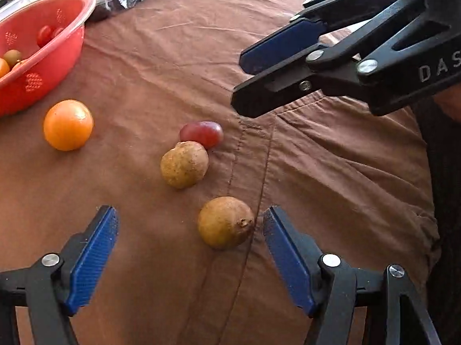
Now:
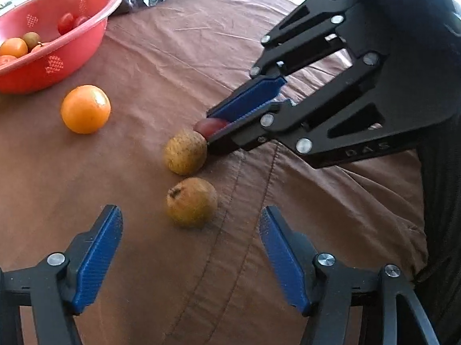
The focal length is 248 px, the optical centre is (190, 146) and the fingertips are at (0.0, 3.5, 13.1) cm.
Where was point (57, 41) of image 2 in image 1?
[34, 57]
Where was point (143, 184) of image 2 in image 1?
[134, 197]
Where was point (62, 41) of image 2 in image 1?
[38, 57]
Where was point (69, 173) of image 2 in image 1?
[59, 192]
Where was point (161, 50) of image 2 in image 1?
[143, 53]
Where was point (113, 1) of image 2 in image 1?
[87, 8]
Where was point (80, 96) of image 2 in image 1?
[60, 113]
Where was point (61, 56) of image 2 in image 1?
[39, 72]
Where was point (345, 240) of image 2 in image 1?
[352, 236]
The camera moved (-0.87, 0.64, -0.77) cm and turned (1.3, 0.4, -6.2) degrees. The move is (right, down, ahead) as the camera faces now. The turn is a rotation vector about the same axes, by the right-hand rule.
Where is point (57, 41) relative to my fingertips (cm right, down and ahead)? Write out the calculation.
Same point in image 1: (34, 57)
Lens distortion: too large to triangulate
Depth by eye ≈ 15.2 cm
Right of the camera ≈ -9.8 cm
Down from the camera ≈ -7.7 cm
Offset = (right, down, depth) - fingertips = (-9.8, -7.7, 15.2) - (0.0, 3.5, 13.1) = (-9.8, -11.2, 2.1) cm
Between the fingers? no
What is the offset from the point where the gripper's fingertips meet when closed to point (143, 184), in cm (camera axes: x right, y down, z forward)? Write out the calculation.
Same point in image 1: (134, 197)
Lens distortion: small
With the camera's turn undone = (134, 197) rotated by (-1.3, -0.4, 6.2) degrees = (126, 196)
Disparity in x = 126 - 143 = -17 px
Pixels from centre = 126 - 190 = -64 px
Depth = (focal length × move right - pixels from centre × move ahead) / disparity = (248 × (-0.87) - (-64) × (-0.77)) / (-17) = (-215.76 - 49.28) / (-17) = -265.04 / (-17) = 15.6 cm
Right of the camera = (x - centre x) × depth / focal length = (143 - 190) × 15.6 / 248 = -3.0 cm
Down from the camera = (y - centre y) × depth / focal length = (184 - 146) × 15.6 / 248 = 2.4 cm
Offset = (right, down, depth) - fingertips = (-3.0, 2.4, 15.6) - (0.0, 3.5, 13.1) = (-3.0, -1.1, 2.5) cm
Between the fingers? no
